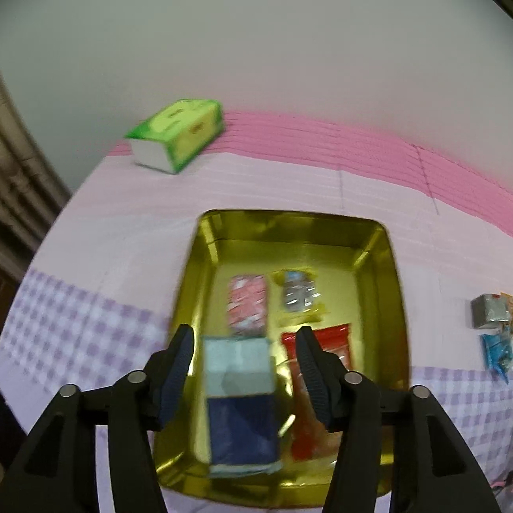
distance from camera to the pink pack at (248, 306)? 19.3 cm.
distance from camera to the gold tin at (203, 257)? 22.5 cm.
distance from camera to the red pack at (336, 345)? 18.4 cm.
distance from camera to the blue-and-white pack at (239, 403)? 16.4 cm.
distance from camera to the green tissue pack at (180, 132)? 28.6 cm.
